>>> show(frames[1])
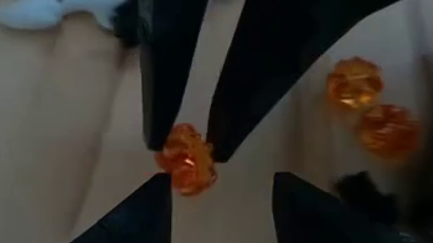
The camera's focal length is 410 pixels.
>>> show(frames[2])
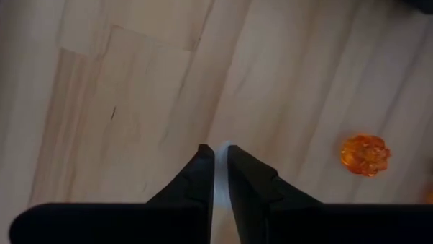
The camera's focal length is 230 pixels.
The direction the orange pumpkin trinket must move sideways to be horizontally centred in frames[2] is left.
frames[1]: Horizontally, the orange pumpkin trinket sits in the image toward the right.
